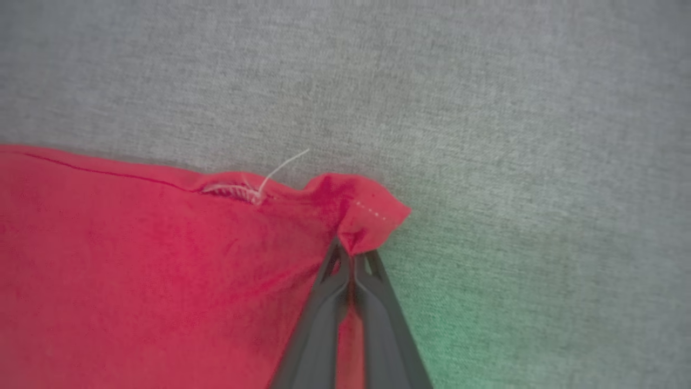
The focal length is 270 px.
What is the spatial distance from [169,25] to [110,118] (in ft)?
0.156

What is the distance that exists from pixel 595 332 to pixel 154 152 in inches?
7.50

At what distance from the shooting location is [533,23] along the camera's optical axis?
0.362 feet

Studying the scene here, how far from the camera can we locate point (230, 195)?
0.318 ft

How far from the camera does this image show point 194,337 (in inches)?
3.71

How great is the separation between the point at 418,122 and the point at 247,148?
2.72 inches

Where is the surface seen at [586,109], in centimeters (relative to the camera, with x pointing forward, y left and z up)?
(10.6, -9.9, 3.5)

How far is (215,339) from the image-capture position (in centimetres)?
9.4

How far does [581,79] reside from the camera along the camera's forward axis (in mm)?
107

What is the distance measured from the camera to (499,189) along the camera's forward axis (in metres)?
0.104

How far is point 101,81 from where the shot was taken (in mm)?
110

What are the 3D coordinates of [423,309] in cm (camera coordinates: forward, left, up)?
(10.1, -3.0, -4.4)

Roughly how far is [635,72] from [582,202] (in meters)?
0.065

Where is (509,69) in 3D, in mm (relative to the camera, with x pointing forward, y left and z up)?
(108, -68, 52)

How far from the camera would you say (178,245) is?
0.098 m

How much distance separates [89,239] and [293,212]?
0.081 metres

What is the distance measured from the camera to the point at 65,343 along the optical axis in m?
0.095

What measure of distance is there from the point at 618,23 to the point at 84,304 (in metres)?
0.251
